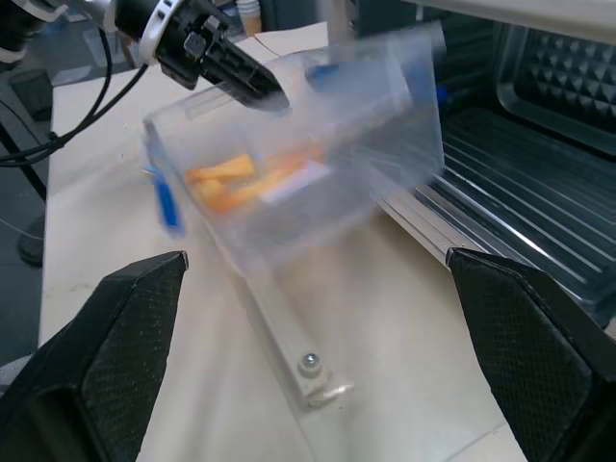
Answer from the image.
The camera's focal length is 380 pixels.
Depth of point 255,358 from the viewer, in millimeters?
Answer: 243 millimeters or so.
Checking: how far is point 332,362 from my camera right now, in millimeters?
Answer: It's 235 millimeters away.
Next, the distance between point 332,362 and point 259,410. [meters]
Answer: About 0.052 meters apart.
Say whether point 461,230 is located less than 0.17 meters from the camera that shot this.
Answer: No
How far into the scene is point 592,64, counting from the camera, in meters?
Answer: Its depth is about 0.303 meters.
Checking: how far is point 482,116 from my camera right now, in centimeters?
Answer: Looks like 36.5 centimeters.
